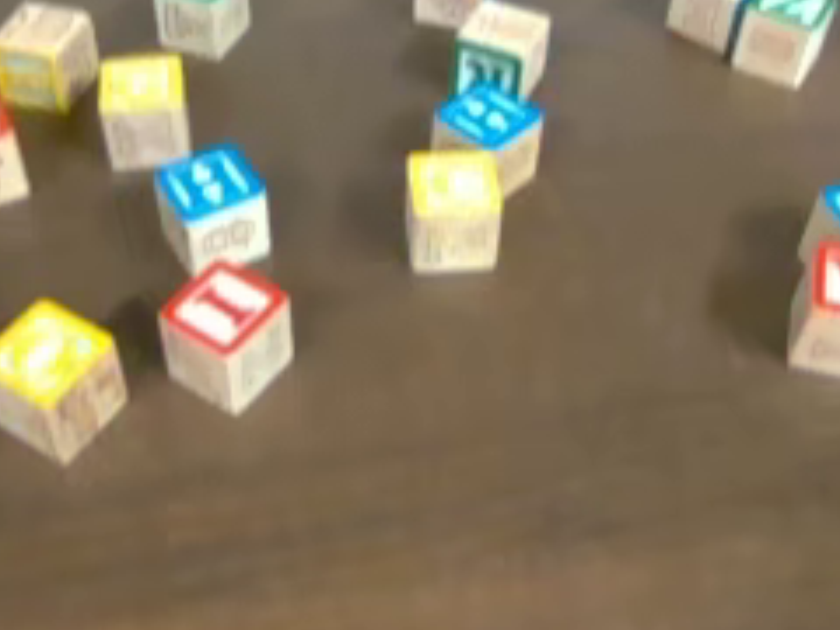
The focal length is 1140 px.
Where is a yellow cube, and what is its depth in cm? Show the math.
Position in the image: (47, 40)
Edges: (42, 5), (42, 106)
Size in pixels = 106 - 5 = 101 px
Real size: about 4.0 cm
Distance = focal length * real size / size in pixels = 1140 * 4.0 / 101 = 45.1 cm
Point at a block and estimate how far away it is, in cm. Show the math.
Position in the image: (225, 320)
Edges: (180, 383), (274, 289)
Size in pixels = sqrt((274 - 180)^2 + (383 - 289)^2) = 133 px
Real size: about 4.3 cm
Distance = focal length * real size / size in pixels = 1140 * 4.3 / 133 = 36.9 cm
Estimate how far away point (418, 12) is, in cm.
50.7
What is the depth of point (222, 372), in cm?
34.7
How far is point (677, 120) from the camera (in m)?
0.465
